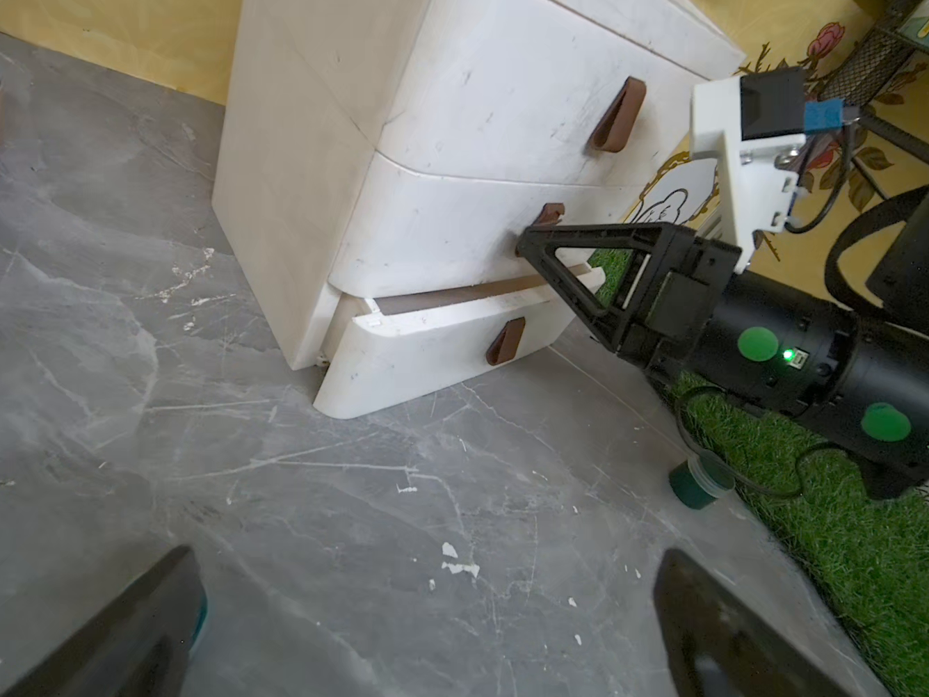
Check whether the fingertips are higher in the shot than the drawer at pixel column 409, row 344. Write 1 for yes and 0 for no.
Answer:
0
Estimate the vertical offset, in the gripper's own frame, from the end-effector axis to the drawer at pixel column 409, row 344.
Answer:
5.0 centimeters down
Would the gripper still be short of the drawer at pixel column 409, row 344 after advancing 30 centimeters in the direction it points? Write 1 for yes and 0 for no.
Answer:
0
